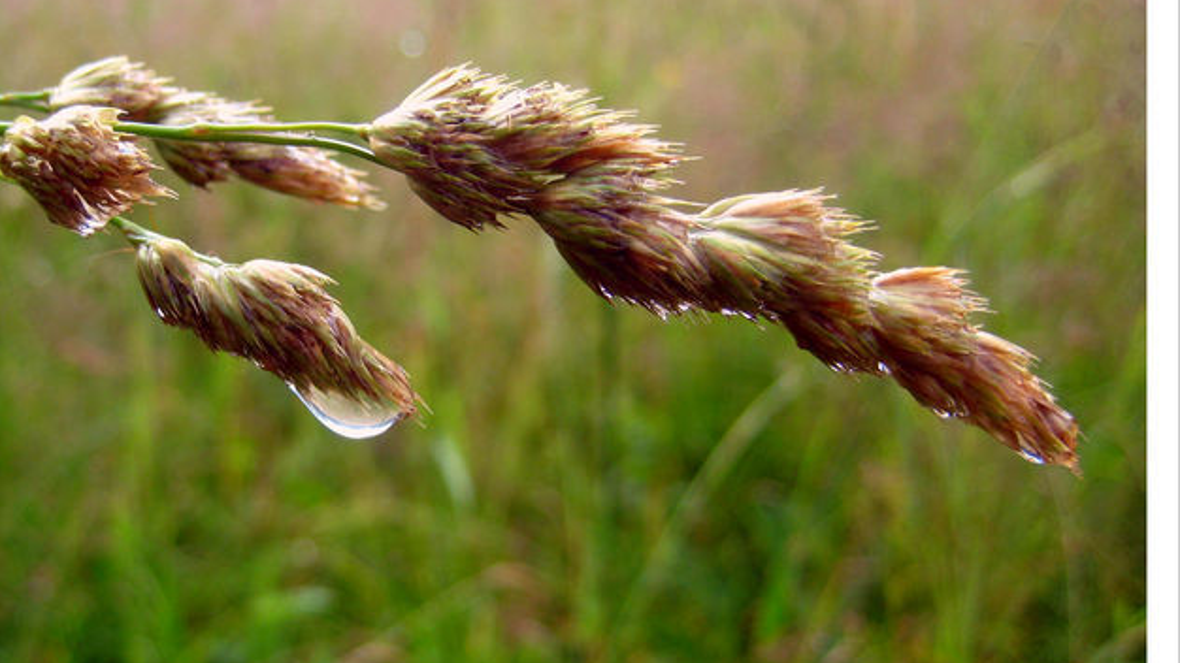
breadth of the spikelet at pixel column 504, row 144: 6 millimeters
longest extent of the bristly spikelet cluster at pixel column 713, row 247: 32 millimeters
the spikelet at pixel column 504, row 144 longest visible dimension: 13 millimeters
